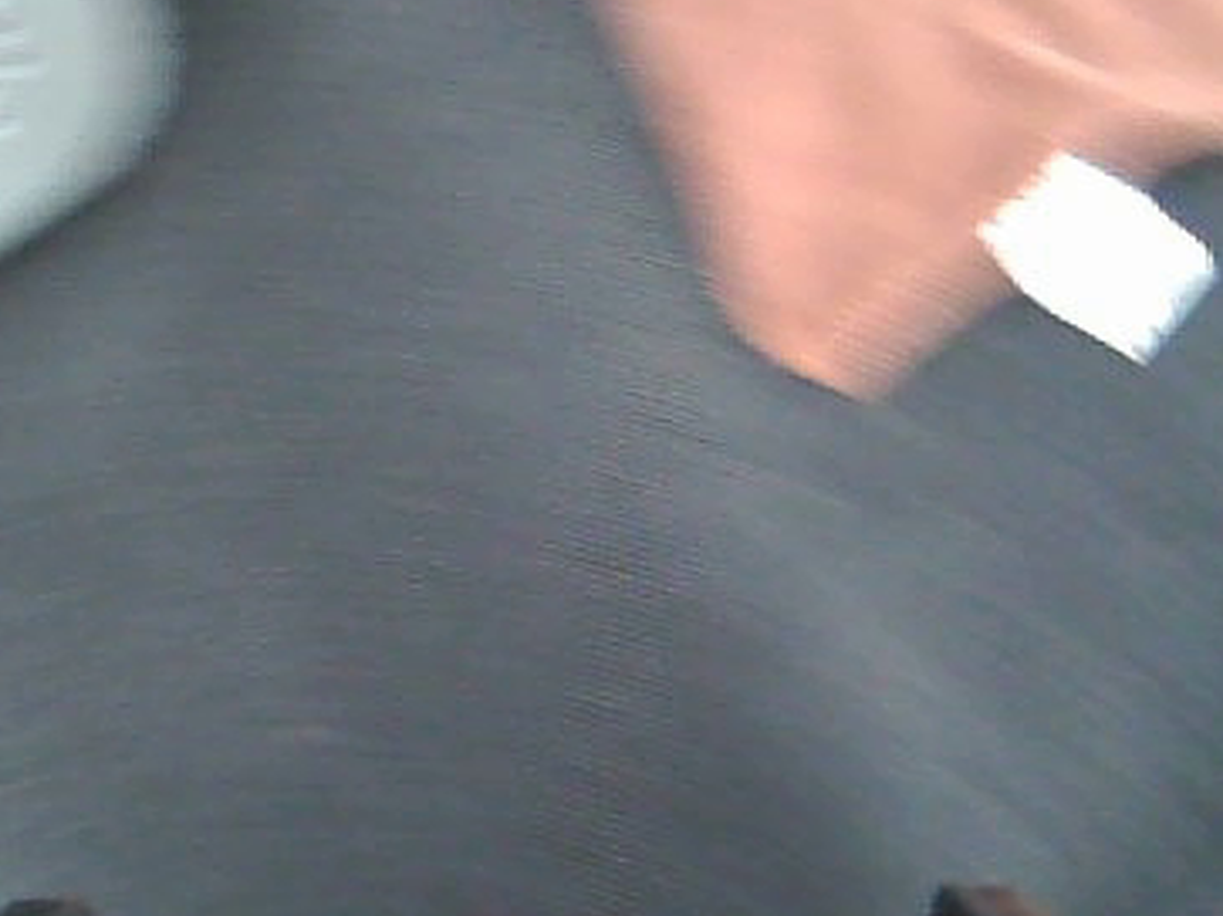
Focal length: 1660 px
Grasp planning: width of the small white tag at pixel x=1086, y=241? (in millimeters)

41 mm

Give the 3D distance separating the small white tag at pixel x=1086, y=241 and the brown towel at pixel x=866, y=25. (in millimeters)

66 mm

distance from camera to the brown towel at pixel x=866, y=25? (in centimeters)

35.6 cm

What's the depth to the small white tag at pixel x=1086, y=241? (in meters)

0.344 m

